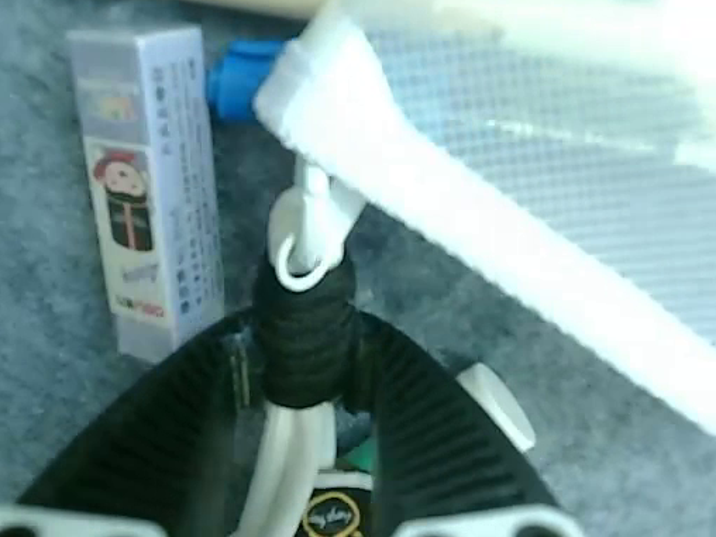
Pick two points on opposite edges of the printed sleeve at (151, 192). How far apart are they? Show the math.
True span ≈ 2.1 cm
Edge pixels: (92, 198), (214, 186)
Apparent span = sqrt((214 - 92)^2 + (198 - 186)^2) = 123 px
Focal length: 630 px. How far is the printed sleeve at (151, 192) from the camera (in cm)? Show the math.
Distance from the camera = focal length * true span / apparent span = 630 * 2.1 / 123 = 10.8 cm
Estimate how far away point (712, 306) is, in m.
0.130
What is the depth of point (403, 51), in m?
0.104
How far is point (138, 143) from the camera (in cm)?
10.4
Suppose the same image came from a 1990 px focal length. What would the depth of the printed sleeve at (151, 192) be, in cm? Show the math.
Distance from the camera = focal length * true span / apparent span = 1990 * 2.1 / 123 = 34.0 cm
